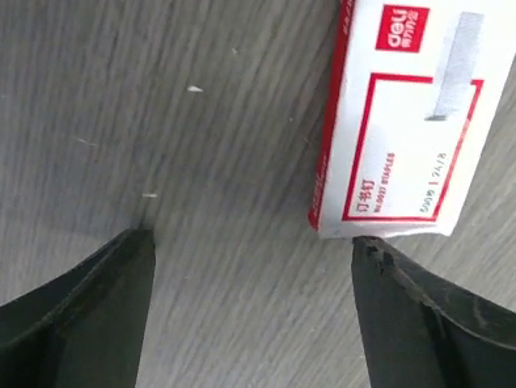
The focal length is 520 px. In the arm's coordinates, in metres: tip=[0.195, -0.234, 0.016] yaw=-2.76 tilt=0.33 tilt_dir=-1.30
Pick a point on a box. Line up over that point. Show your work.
Box: at (427, 42)
Spot straight below the gripper: (249, 231)
Error right in the picture: about 0.038 m
Error up in the picture: about 0.060 m
Picture right, in the arm's axes = (cos(yaw), sin(yaw)) = (cos(-2.76), sin(-2.76)) = (-0.928, -0.372)
Picture up, in the arm's axes = (-sin(yaw), cos(yaw)) = (0.372, -0.928)
Move = error right * picture right + error up * picture up = 0.038 * (-0.928, -0.372) + 0.060 * (0.372, -0.928) = (-0.013, -0.070) m
New position = tip + move = (0.195, -0.234) + (-0.013, -0.070) = (0.182, -0.304) m
Distance to move = sqrt((-0.013)^2 + (-0.070)^2) = 0.071 m
Already lined up (within 0.02 m)? 0.071 >= 0.02, so no
